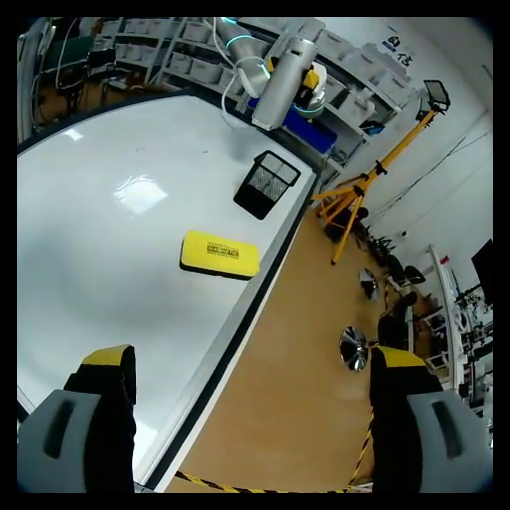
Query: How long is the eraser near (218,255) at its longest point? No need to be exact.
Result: 0.11 metres
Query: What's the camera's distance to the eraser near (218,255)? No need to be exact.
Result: 0.28 metres
